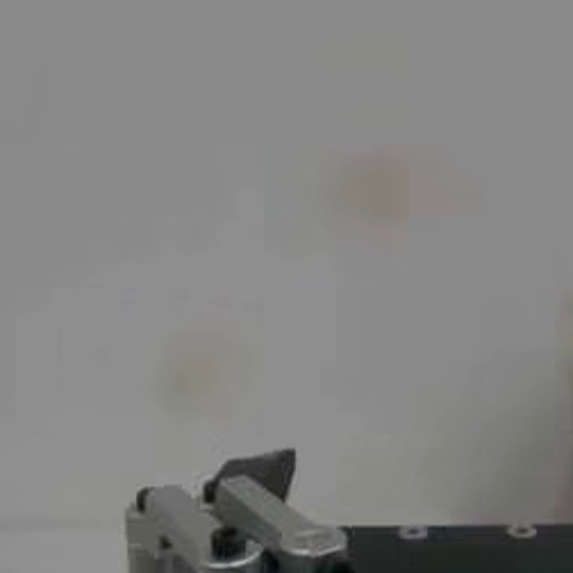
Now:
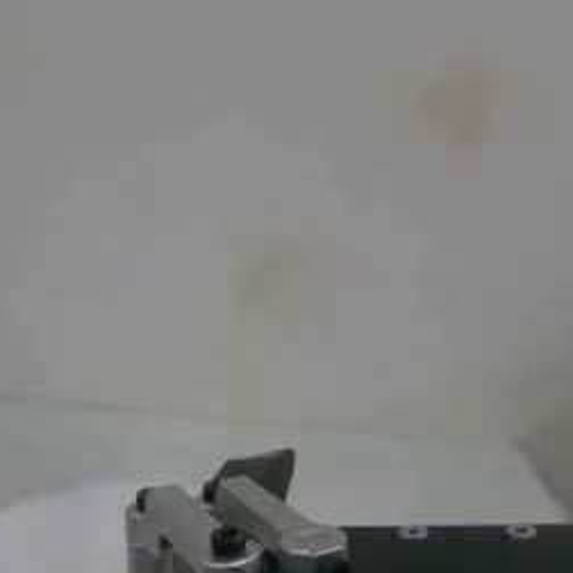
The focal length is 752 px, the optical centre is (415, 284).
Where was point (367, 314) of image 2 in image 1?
[295, 401]
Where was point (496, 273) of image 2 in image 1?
[423, 348]
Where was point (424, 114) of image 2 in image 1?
[337, 196]
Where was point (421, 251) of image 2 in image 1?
[345, 332]
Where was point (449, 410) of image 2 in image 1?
[387, 490]
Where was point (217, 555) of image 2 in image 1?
on the gripper
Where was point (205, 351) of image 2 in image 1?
[129, 454]
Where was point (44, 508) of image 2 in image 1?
out of view
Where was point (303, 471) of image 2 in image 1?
out of view
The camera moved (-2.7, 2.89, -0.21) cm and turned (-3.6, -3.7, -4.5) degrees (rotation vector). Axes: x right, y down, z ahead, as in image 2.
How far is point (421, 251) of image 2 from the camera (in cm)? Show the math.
In image 1: (345, 332)
Lens distortion: small
With the camera's turn undone = (345, 332) rotated by (3.6, 3.7, 4.5) degrees = (392, 281)
Parallax in y = 281 - 251 = 30 px
Pixels from centre = 281 - 284 = -3 px
Depth = (focal length × move down - pixels from centre × move ahead) / parallax = (752 × 2.89 - (-3) × (-0.21)) / 30 = (2173.28 - 0.63) / 30 = 2172.65 / 30 = 72.4 cm
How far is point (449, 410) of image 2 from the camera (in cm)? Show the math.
In image 1: (387, 490)
Lens distortion: small
With the camera's turn undone = (387, 490) rotated by (3.6, 3.7, 4.5) degrees = (422, 439)
Parallax in y = 439 - 410 = 29 px
Pixels from centre = 439 - 284 = 155 px
Depth = (focal length × move down - pixels from centre × move ahead) / parallax = (752 × 2.89 - 155 × (-0.21)) / 29 = (2173.28 - (-32.55)) / 29 = 2205.83 / 29 = 76.1 cm
